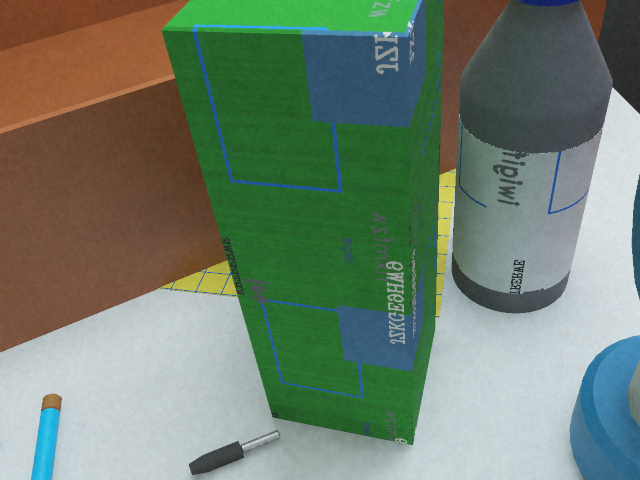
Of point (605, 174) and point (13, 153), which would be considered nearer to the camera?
point (13, 153)

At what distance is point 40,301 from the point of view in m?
0.337

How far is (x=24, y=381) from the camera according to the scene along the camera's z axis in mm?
329

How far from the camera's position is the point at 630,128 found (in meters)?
0.432

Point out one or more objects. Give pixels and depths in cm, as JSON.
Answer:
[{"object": "plug", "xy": [229, 453], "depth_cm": 27.9}]

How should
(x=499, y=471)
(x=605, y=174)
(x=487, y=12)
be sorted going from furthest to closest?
1. (x=605, y=174)
2. (x=487, y=12)
3. (x=499, y=471)

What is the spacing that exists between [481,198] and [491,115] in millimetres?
44

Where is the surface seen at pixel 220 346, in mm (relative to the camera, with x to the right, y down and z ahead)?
(-51, 55, 332)

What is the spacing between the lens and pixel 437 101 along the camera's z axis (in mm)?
224

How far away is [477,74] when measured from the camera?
0.262 meters

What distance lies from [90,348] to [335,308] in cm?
17.2

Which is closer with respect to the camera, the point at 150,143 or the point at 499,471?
the point at 499,471

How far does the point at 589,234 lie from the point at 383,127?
9.31 inches

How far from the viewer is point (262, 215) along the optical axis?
8.14 inches

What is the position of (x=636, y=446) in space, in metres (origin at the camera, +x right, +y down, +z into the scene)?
(0.115, 0.075, 0.233)

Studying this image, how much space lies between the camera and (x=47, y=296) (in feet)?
1.106

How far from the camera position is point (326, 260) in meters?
0.213

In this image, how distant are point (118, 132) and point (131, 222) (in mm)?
53
